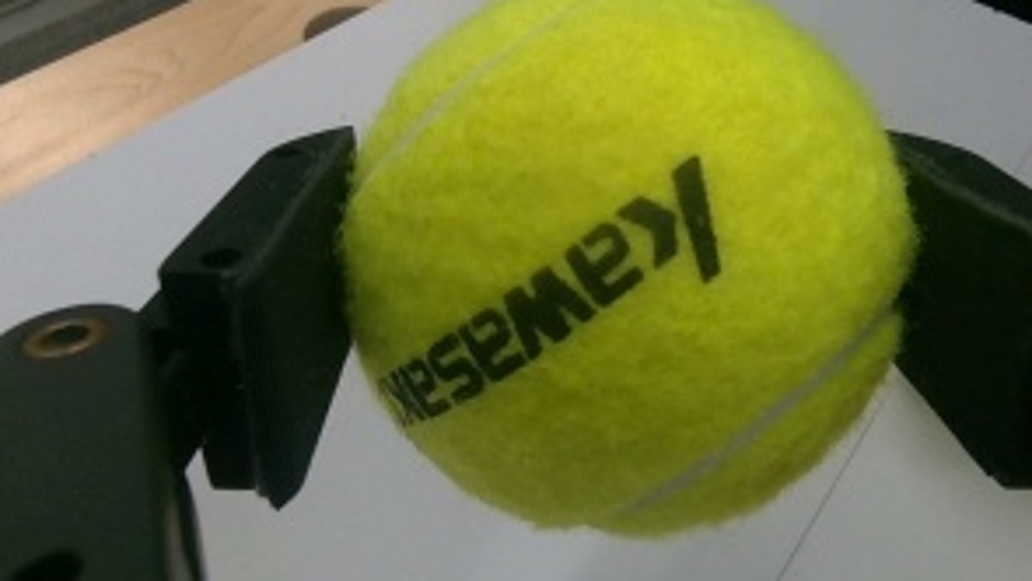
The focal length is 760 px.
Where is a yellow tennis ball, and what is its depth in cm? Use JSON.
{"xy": [627, 229], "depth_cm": 7.9}
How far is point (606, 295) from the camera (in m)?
0.080
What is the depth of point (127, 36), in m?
0.398
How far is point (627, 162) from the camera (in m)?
0.079
